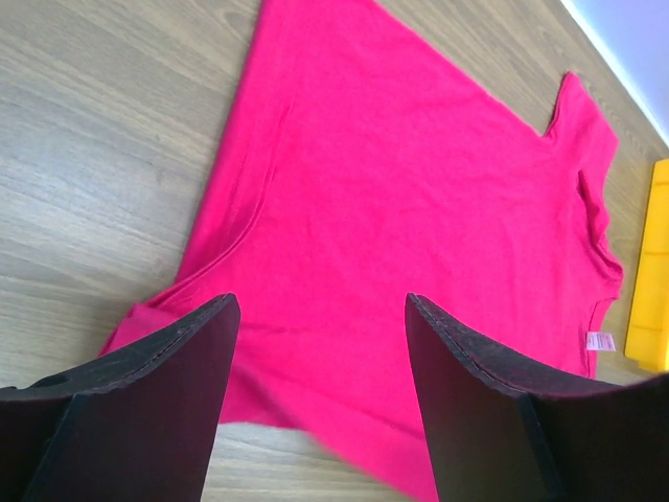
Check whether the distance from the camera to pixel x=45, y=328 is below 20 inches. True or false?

True

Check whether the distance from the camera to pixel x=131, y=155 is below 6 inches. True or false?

False

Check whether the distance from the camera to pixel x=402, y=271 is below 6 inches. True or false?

False

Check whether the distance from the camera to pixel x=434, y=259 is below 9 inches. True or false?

False

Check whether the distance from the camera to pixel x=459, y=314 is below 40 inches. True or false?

True

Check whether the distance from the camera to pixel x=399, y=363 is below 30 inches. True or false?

True

